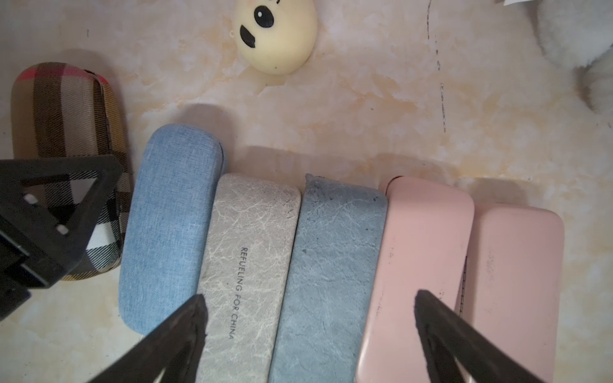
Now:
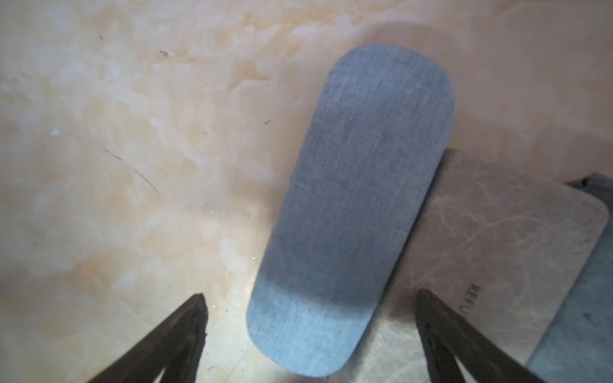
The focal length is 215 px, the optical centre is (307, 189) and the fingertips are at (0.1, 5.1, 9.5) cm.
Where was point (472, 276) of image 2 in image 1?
[241, 242]
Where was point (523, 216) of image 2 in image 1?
[259, 203]
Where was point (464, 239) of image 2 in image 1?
[232, 222]
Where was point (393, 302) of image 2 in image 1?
[203, 269]
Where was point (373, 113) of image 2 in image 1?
[166, 162]
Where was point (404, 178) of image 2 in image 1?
[189, 194]
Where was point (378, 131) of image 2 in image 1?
[170, 171]
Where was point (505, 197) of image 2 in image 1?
[247, 195]
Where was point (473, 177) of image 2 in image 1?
[229, 187]
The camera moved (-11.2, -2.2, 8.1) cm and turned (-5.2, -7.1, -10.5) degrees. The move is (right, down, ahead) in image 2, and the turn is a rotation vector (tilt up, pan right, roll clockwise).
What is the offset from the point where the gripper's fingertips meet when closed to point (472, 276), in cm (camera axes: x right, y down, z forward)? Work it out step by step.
Match in image 1: (241, 242)
Lens distortion: small
With the camera's turn undone = (241, 242) rotated by (5.2, 7.1, 10.5) degrees = (264, 211)
Parallax in x = 264 - 472 = -208 px
Pixels from centre = 264 - 307 = -43 px
Depth = (focal length · move right - pixels from centre · move ahead) / parallax = (215 · (-11.2) - (-43) · 8.1) / (-208) = (-2408 - (-348.3)) / (-208) = -2059.7 / (-208) = 9.9 cm
Right of the camera ≈ 7.6 cm
Down from the camera ≈ 3.7 cm
Offset = (right, down, depth) - fingertips = (7.6, 3.7, 9.9) - (0.1, 5.1, 9.5) = (7.5, -1.4, 0.4) cm
Between the fingers? no
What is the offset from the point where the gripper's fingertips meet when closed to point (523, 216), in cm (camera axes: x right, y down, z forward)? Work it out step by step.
Match in image 1: (259, 203)
Lens distortion: small
With the camera's turn undone = (259, 203) rotated by (5.2, 7.1, 10.5) degrees = (286, 177)
Parallax in x = 286 - 523 = -237 px
Pixels from centre = 286 - 307 = -21 px
Depth = (focal length · move right - pixels from centre · move ahead) / parallax = (215 · (-11.2) - (-21) · 8.1) / (-237) = (-2408 - (-170.1)) / (-237) = -2237.9 / (-237) = 9.4 cm
Right of the camera = (x - centre x) · depth / focal length = (523 - 307) · 9.4 / 215 = 9.4 cm
Down from the camera = (y - centre y) · depth / focal length = (216 - 189) · 9.4 / 215 = 1.2 cm
Offset = (right, down, depth) - fingertips = (9.4, 1.2, 9.4) - (0.1, 5.1, 9.5) = (9.3, -3.9, -0.1) cm
Between the fingers? no
